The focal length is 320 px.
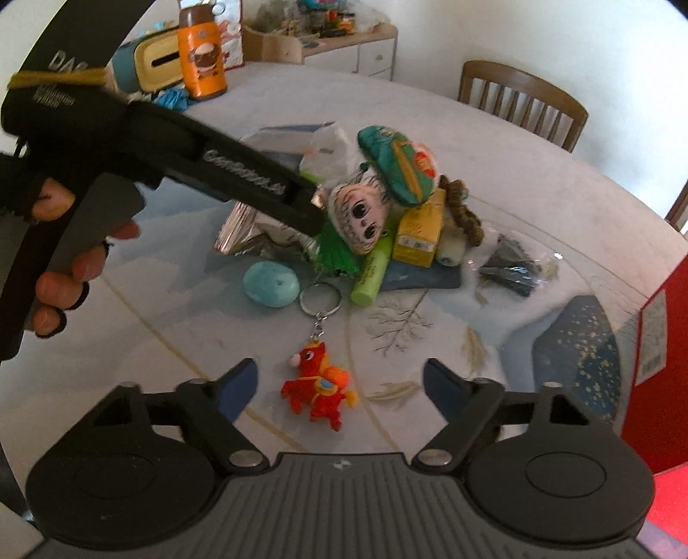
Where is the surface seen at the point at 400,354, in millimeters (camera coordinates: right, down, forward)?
(39, 43, 205)

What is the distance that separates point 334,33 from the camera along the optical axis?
786 millimetres

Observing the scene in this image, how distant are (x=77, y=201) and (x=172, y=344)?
0.13 metres

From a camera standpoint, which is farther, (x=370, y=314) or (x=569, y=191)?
(x=569, y=191)

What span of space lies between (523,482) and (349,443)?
13.9cm

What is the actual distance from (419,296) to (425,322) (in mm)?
22

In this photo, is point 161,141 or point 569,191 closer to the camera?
point 161,141

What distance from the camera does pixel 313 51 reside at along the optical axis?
2.123 feet

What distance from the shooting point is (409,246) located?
9.31 inches

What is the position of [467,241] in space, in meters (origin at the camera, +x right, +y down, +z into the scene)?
(0.107, -0.039, 0.255)

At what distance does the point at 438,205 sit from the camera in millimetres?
248

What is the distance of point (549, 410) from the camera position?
0.219 feet

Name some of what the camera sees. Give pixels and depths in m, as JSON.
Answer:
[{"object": "orange bottle", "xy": [202, 56], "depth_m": 0.410}, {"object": "green marker", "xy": [374, 275], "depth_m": 0.222}, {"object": "red horse keychain", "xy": [320, 387], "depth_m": 0.171}, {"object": "dark packet", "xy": [512, 267], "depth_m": 0.233}]

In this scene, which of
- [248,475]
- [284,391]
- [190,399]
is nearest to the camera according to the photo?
[248,475]

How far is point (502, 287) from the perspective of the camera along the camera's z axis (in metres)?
0.24

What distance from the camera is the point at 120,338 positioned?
19.9 centimetres

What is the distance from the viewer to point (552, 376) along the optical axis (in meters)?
0.19

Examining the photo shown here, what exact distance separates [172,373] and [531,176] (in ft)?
1.49
